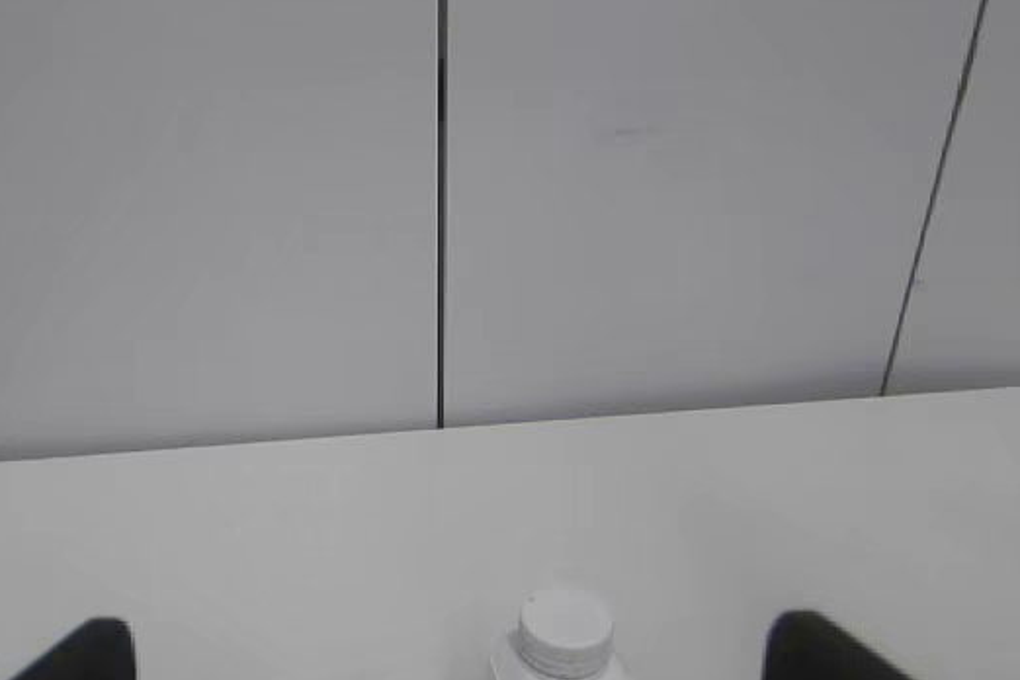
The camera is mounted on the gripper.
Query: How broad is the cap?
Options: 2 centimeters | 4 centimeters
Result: 4 centimeters
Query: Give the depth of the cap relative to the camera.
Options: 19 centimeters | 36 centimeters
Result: 36 centimeters
